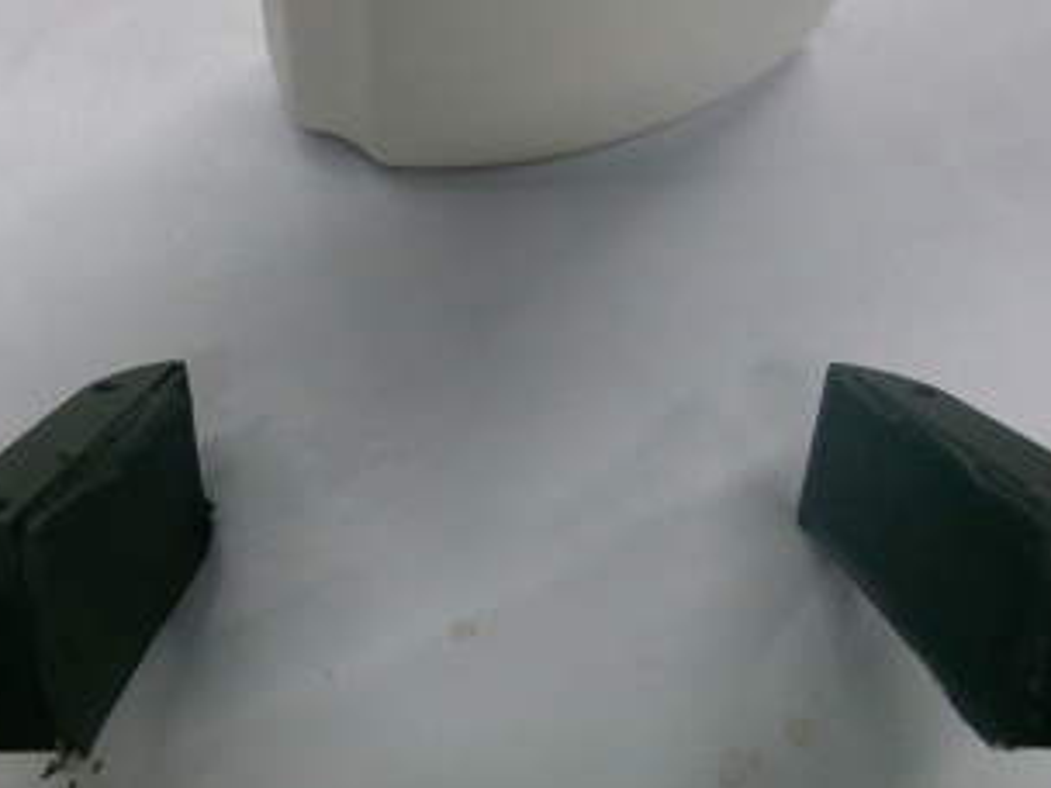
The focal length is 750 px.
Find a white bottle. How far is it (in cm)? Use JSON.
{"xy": [454, 81], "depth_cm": 11.0}
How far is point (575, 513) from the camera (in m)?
0.103
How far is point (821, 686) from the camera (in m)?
0.094
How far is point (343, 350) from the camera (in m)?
0.112
